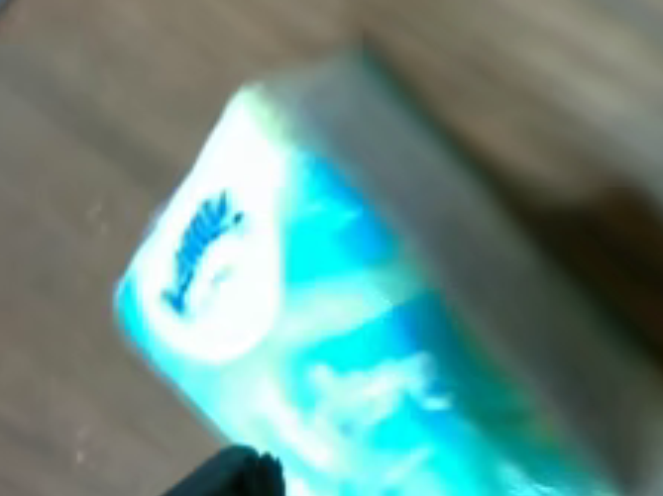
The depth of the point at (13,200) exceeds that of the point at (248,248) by 8.6 centimetres.
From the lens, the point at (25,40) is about 19.3 centimetres away.
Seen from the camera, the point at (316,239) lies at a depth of 12.4 centimetres.
